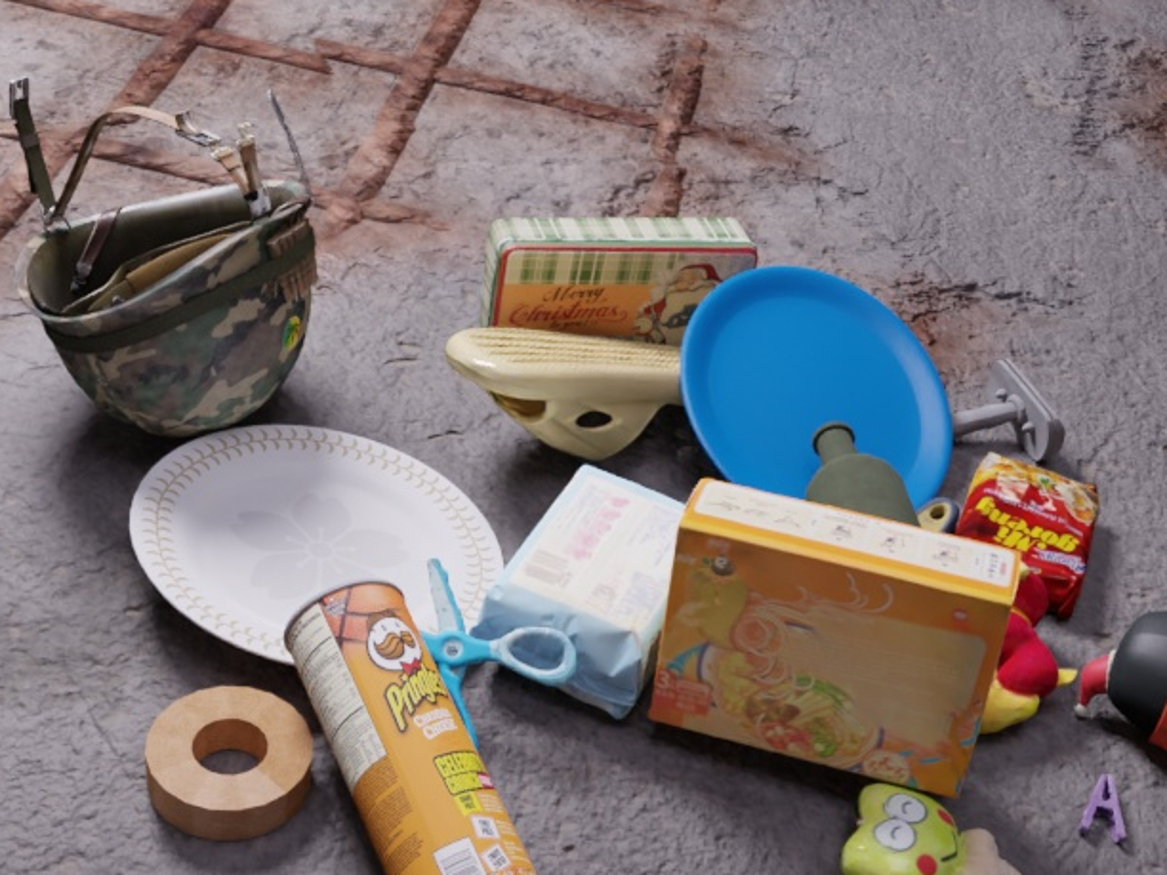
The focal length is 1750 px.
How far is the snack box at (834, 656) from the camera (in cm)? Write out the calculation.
Edges: (667, 595), (994, 677)
Actual span ≈ 20.2 cm
Span in the image = √((994 − 667)² + (677 − 595)²) = 337 px
Distance = focal length × actual span / span in the image = 1750 × 20.2 / 337 = 104.9 cm
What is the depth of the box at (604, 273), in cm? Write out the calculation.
Edges: (487, 263), (758, 263)
Actual span ≈ 20.7 cm
Span in the image = 758 − 487 = 271 px
Distance = focal length × actual span / span in the image = 1750 × 20.7 / 271 = 133.7 cm
